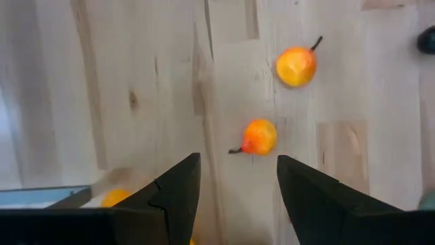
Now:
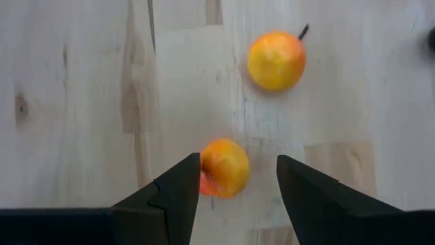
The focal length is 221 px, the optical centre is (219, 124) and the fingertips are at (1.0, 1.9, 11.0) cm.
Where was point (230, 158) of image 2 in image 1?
[264, 131]
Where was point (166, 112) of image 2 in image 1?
[221, 101]
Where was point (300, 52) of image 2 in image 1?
[313, 61]
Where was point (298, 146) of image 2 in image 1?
[312, 123]
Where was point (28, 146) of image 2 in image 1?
[138, 124]
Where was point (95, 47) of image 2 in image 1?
[174, 59]
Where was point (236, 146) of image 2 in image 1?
[269, 123]
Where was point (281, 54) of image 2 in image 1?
[299, 64]
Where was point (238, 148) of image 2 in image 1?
[269, 124]
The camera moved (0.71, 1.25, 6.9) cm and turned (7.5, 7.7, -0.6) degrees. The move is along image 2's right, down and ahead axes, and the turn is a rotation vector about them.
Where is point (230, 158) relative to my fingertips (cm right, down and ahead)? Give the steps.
Match in image 1: (264, 131)
Lens distortion: small
With the camera's turn undone = (264, 131) rotated by (-7.5, -7.7, 0.6) degrees = (234, 160)
Parallax in x = 234 - 230 = 4 px, too small to triangulate
Estimated depth ≈ 11.1 cm
Right of the camera = (x - centre x) * depth / focal length = (230 - 219) * 11.1 / 221 = 0.6 cm
Down from the camera = (y - centre y) * depth / focal length = (158 - 124) * 11.1 / 221 = 1.7 cm
From the fingertips = (right, down, depth) - fingertips = (0.6, 1.7, 11.1) - (1.0, 1.9, 11.0) = (-0.4, -0.2, 0.1) cm
Between the fingers? yes
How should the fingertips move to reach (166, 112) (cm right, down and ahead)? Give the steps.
Match in image 1: (221, 101)
Lens distortion: small
With the camera's turn undone = (221, 101) rotated by (-7.5, -7.7, 0.6) degrees = (191, 130)
Parallax in x = 191 - 166 = 25 px
Pixels from centre = 191 - 219 = -28 px
Depth = (focal length * move right - pixels from centre * move ahead) / parallax = (221 * 0.71 - (-28) * 6.9) / 25 = (156.91 - (-193.2)) / 25 = 350.11 / 25 = 14.0 cm
Right of the camera = (x - centre x) * depth / focal length = (166 - 219) * 14.0 / 221 = -3.4 cm
Down from the camera = (y - centre y) * depth / focal length = (112 - 124) * 14.0 / 221 = -0.8 cm
From the fingertips = (right, down, depth) - fingertips = (-3.4, -0.8, 14.0) - (1.0, 1.9, 11.0) = (-4.4, -2.7, 3.0) cm
Between the fingers? no
